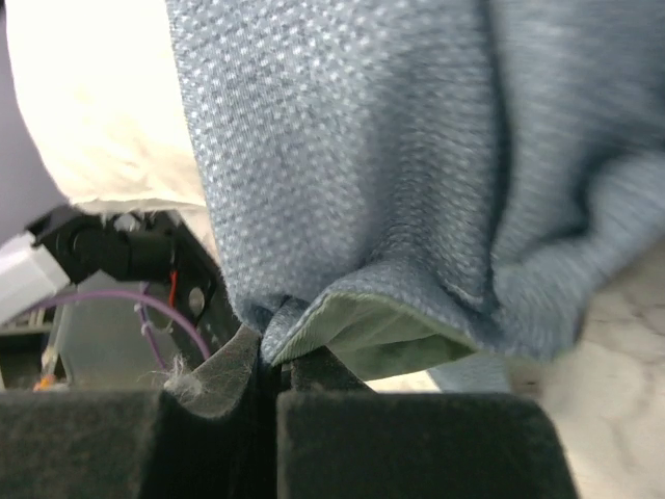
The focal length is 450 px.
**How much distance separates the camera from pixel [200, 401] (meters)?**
0.069m

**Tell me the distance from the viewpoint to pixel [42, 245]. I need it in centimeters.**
42.0cm

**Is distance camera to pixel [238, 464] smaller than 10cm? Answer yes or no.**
yes

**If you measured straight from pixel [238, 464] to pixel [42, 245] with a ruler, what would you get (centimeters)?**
46.0cm

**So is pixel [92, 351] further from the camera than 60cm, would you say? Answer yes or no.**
yes

